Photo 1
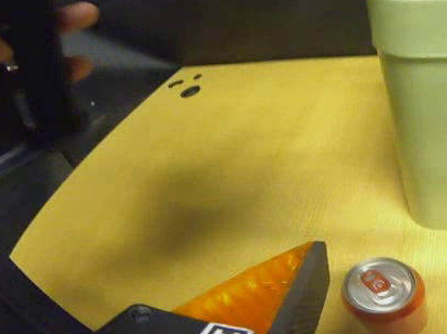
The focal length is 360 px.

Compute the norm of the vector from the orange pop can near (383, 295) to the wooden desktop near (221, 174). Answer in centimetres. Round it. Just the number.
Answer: 37
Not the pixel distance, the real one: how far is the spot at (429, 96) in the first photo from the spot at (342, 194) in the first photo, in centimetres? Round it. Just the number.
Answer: 23
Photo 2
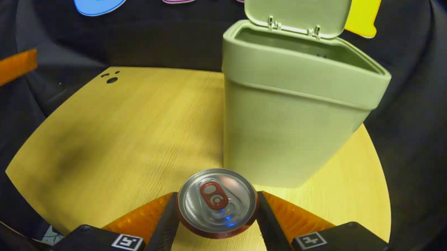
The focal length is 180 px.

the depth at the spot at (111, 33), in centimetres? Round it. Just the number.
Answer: 49
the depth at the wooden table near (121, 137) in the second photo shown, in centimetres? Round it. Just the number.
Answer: 40
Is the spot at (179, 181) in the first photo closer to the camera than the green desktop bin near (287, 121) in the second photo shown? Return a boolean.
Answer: False
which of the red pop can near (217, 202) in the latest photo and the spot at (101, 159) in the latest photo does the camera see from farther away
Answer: spot at (101, 159) in the latest photo
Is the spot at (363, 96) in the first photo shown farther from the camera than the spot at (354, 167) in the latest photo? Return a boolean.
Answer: True
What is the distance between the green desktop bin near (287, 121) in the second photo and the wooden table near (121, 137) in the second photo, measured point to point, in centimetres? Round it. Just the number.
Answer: 39
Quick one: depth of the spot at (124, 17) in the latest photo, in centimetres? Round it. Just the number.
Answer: 42
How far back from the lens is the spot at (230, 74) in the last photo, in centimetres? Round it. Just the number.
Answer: 17
